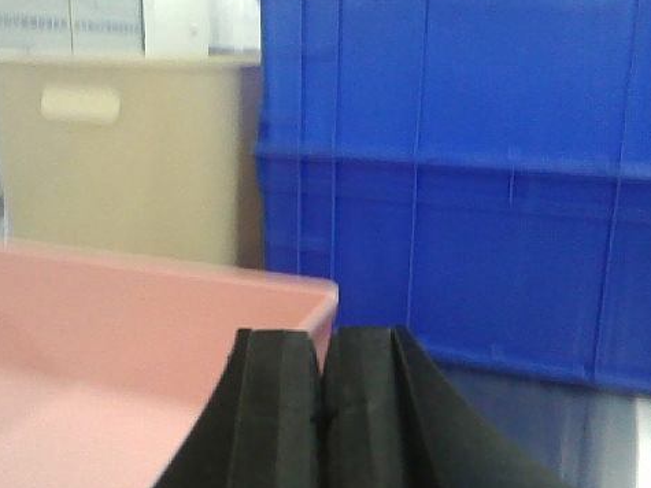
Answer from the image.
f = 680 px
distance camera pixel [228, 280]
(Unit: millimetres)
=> 431
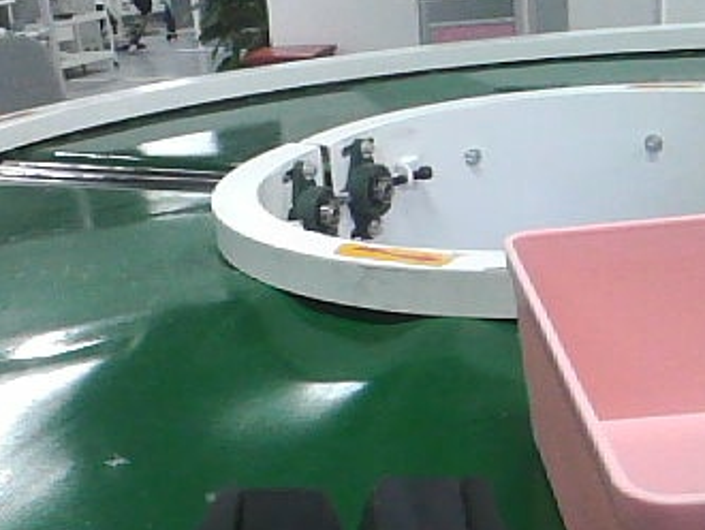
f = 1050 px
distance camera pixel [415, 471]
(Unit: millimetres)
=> 487
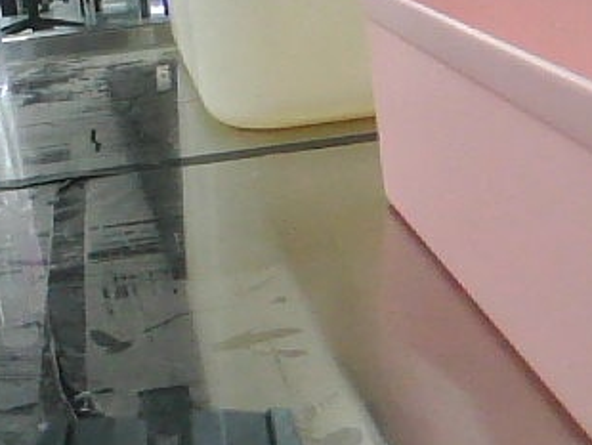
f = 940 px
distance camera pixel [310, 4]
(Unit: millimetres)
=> 532
